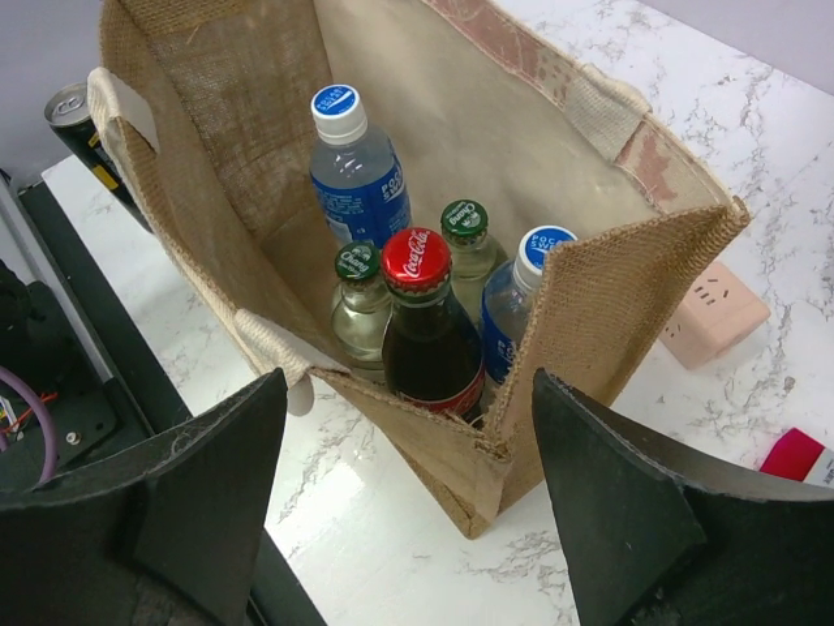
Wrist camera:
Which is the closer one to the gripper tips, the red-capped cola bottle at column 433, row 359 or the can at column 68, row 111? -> The red-capped cola bottle
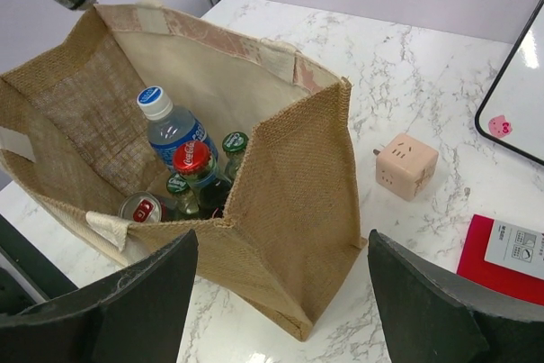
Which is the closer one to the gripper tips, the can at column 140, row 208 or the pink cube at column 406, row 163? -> The can
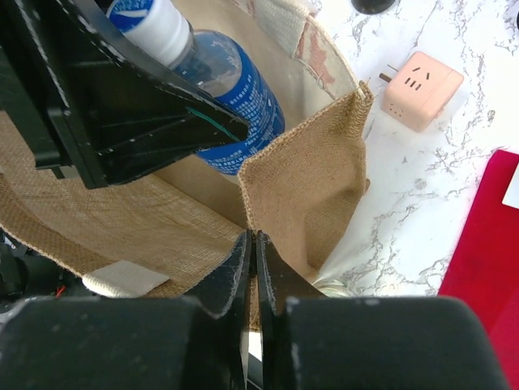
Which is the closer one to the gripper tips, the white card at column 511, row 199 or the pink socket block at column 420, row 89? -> The pink socket block
